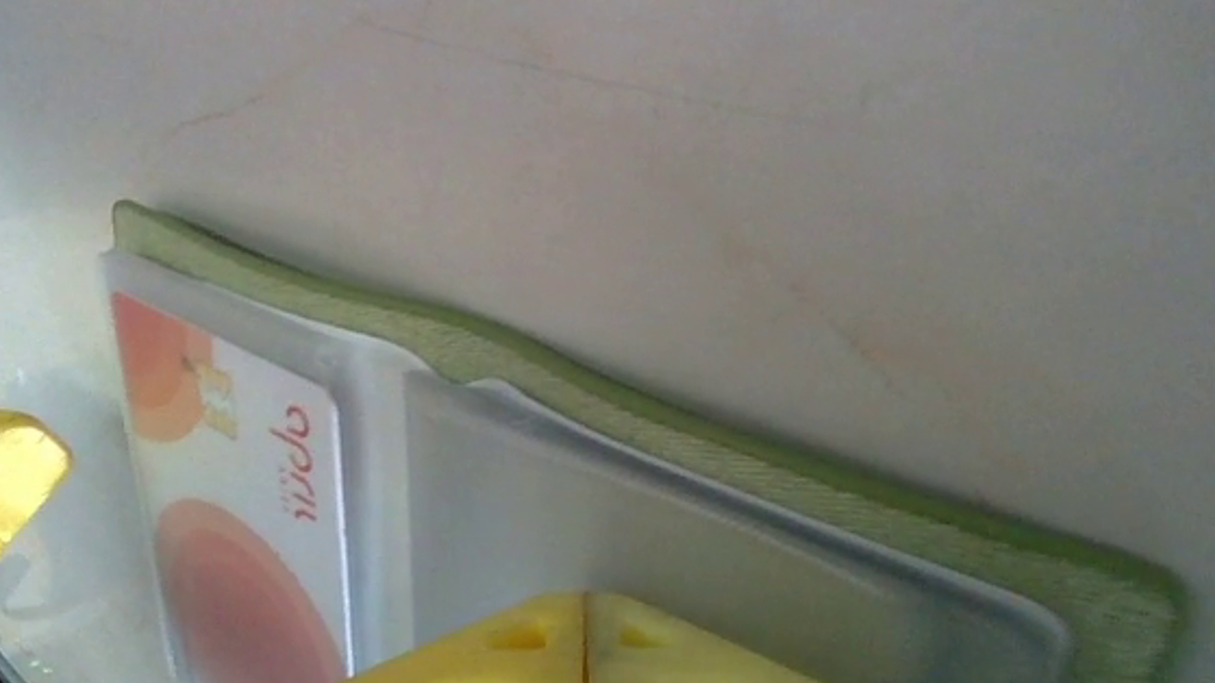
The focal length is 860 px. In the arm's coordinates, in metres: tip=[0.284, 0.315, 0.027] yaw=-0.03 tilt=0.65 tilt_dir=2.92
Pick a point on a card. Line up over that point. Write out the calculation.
Card: pixel (240, 503)
Spot straight below the gripper: (651, 573)
Error right in the picture ≈ -0.068 m
Error up in the picture ≈ -0.009 m (measured parallel to the ground, though from here the point appears above the landing spot)
Picture right, in the arm's axes = (cos(yaw), sin(yaw)) = (cos(-0.03), sin(-0.03)) = (1.000, -0.030)
Picture up, in the arm's axes = (-sin(yaw), cos(yaw)) = (0.030, 1.000)
Move = error right × picture right + error up × picture up = -0.068 × (1.000, -0.030) + (-0.009) × (0.030, 1.000) = (-0.068, -0.007) m
Target = tip + move = (0.284, 0.315) + (-0.068, -0.007) = (0.216, 0.308) m
Distance to move = √((-0.068)² + (-0.007)²) = 0.068 m
Lined up before moving (within 0.02 m)? 0.068 ≥ 0.02, so no
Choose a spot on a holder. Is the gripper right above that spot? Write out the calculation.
Holder: pixel (794, 483)
Spot straight below the gripper: (651, 573)
Error right in the picture ≈ 0.018 m
Error up in the picture ≈ 0.021 m
Picture right, in the arm's axes = (cos(yaw), sin(yaw)) = (cos(-0.03), sin(-0.03)) = (1.000, -0.030)
Picture up, in the arm's axes = (-sin(yaw), cos(yaw)) = (0.030, 1.000)
Move = error right × picture right + error up × picture up = 0.018 × (1.000, -0.030) + 0.021 × (0.030, 1.000) = (0.019, 0.020) m
Target = tip + move = (0.284, 0.315) + (0.019, 0.020) = (0.303, 0.335) m
Distance to move = √(0.019² + 0.020²) = 0.028 m
Lined up (within 0.02 m)? 0.028 ≥ 0.02, so no
